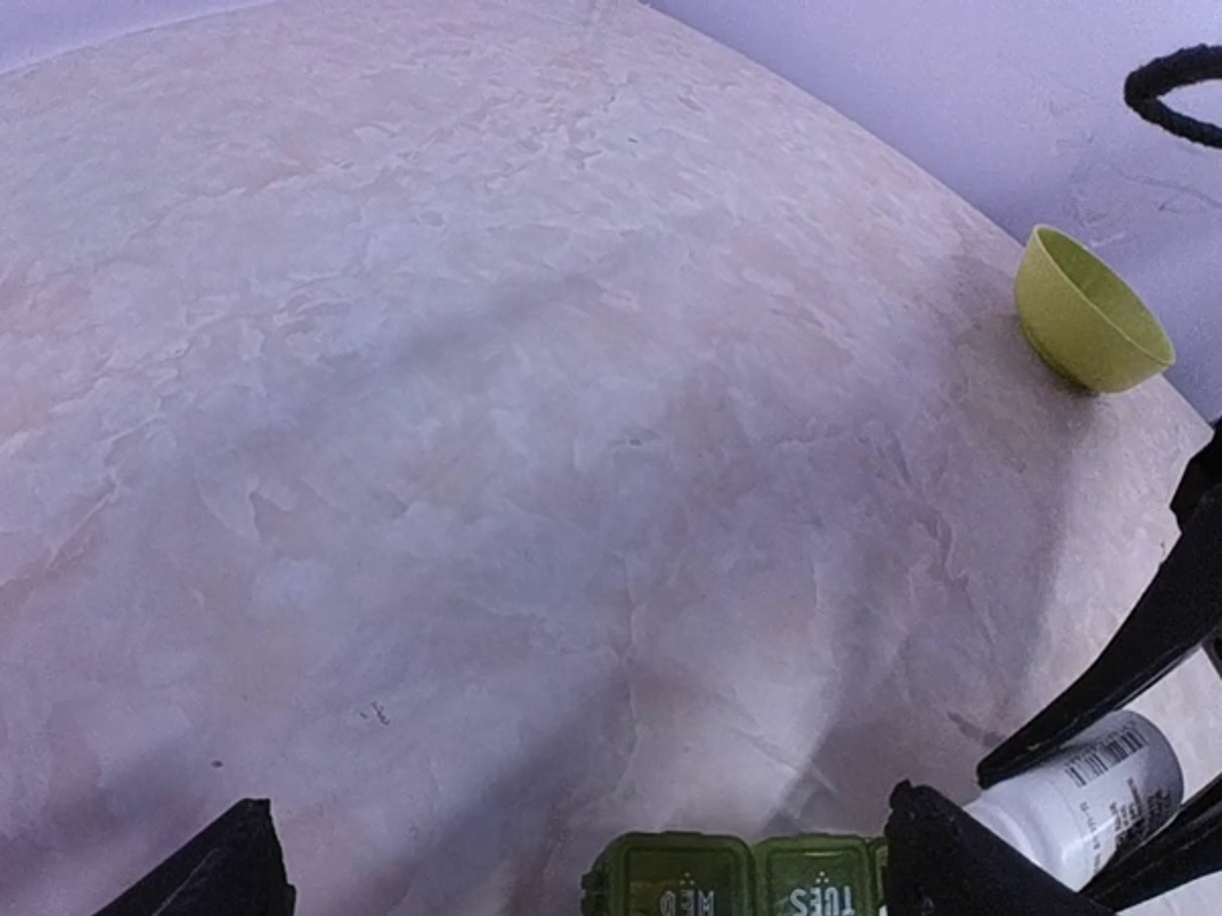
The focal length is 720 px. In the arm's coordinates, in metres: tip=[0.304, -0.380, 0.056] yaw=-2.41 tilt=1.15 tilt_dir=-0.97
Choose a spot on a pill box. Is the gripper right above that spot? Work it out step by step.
Pill box: pixel (736, 908)
Where the gripper would land: (520, 881)
Offset right in the picture ≈ 0.036 m
Offset up in the picture ≈ -0.009 m
Picture right, in the arm's axes = (cos(yaw), sin(yaw)) = (cos(-2.41), sin(-2.41)) = (-0.744, -0.668)
Picture up, in the arm's axes = (-sin(yaw), cos(yaw)) = (0.668, -0.744)
Move = offset right × picture right + offset up × picture up = 0.036 × (-0.744, -0.668) + (-0.009) × (0.668, -0.744) = (-0.033, -0.017) m
Goal = tip + move = (0.304, -0.380) + (-0.033, -0.017) = (0.271, -0.397) m
Length of the move = √((-0.033)² + (-0.017)²) = 0.037 m
Lined up (within 0.02 m)? 0.037 ≥ 0.02, so no
